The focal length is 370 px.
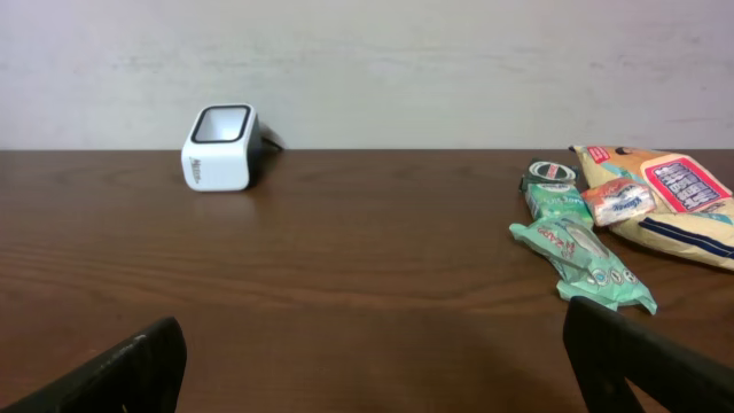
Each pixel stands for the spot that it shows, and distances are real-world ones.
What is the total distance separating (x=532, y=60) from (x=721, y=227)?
0.33 meters

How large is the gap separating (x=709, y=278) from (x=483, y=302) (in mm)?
217

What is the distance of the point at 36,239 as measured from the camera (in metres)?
0.43

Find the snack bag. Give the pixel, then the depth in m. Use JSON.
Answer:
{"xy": [672, 201], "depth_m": 0.390}

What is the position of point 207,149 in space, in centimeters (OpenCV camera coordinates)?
(-20.6, -7.3, 48.9)

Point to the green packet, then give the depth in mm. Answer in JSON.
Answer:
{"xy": [579, 258], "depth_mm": 319}

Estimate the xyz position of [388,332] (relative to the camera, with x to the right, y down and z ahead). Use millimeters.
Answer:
(20, 104, 305)

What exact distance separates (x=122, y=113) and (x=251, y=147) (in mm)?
276

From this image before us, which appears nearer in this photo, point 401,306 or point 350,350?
point 350,350

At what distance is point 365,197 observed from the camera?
0.50m

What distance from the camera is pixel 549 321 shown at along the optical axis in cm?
30.7

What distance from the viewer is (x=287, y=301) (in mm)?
339

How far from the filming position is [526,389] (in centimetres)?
25.8

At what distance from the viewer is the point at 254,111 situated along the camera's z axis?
1.774 ft

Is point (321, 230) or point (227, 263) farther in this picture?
point (321, 230)

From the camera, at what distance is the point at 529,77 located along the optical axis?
563 millimetres

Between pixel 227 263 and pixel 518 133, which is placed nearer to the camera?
pixel 227 263

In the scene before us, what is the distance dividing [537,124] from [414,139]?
0.20 meters

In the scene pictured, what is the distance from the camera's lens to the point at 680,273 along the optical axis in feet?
1.15
